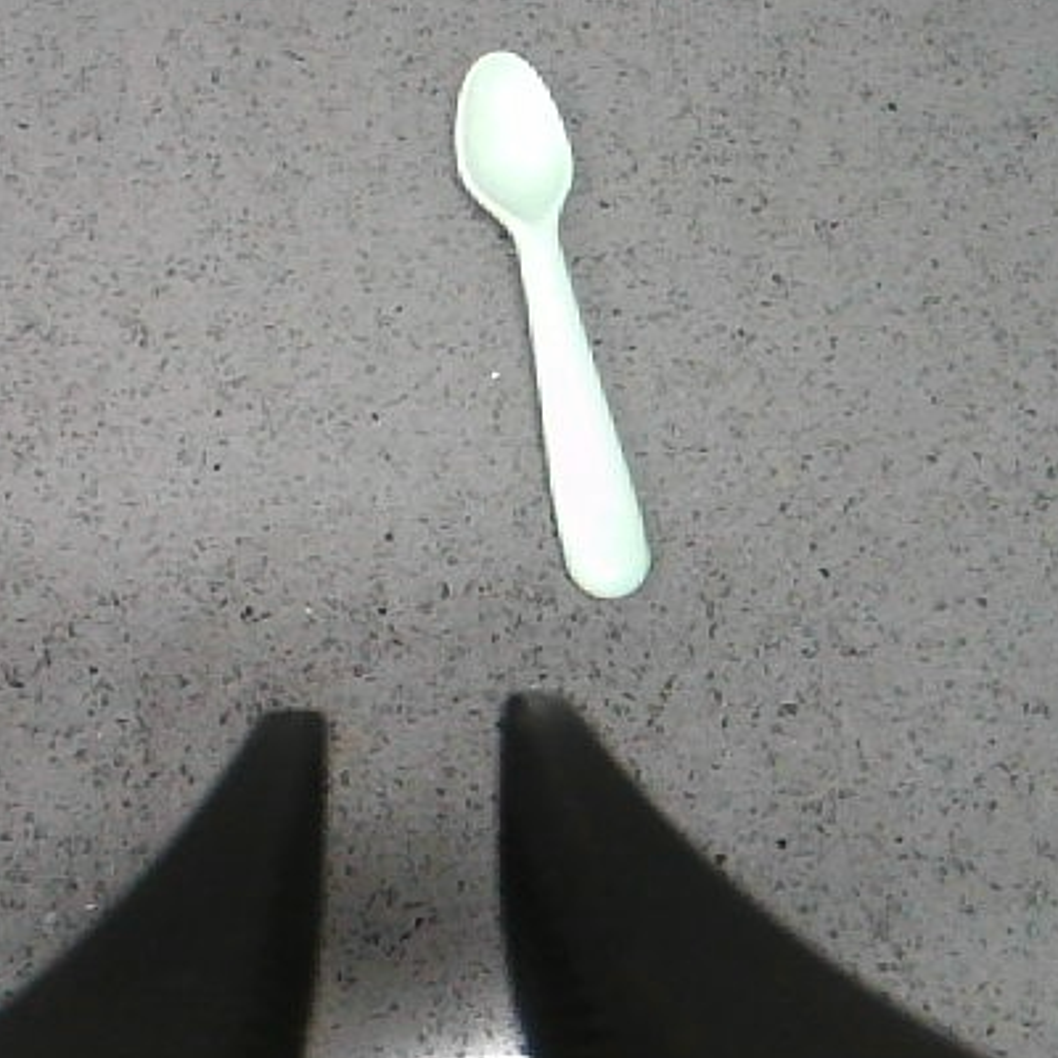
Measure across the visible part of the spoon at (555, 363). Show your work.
True size ≈ 15.9 cm
Opposite edges: (493, 53), (602, 597)
Apparent size = sqrt((602 - 493)^2 + (597 - 53)^2) = 555 px
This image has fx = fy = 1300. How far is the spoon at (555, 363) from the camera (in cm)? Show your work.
Depth = focal length * true size / apparent size = 1300 * 15.9 / 555 = 37.2 cm
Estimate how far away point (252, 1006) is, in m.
0.073
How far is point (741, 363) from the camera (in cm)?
36.3
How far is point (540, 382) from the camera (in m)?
0.346
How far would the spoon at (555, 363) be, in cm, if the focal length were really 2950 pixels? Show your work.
Depth = focal length * true size / apparent size = 2950 * 15.9 / 555 = 84.5 cm
